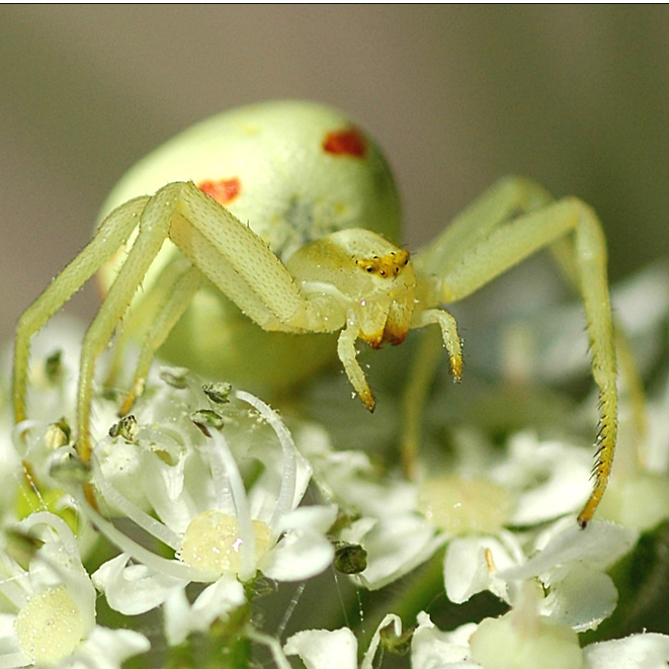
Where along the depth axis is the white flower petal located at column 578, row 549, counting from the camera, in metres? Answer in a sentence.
From the viewpoint of this photo, the white flower petal located at column 578, row 549 is 0.041 m away.

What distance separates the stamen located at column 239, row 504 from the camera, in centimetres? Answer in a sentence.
The depth of the stamen located at column 239, row 504 is 4.2 cm.

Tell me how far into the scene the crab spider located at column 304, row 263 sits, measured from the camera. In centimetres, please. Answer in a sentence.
The crab spider located at column 304, row 263 lies at roughly 4.6 cm from the camera.

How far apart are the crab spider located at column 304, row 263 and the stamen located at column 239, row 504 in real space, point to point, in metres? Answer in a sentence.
The distance from the crab spider located at column 304, row 263 to the stamen located at column 239, row 504 is 0.008 m.

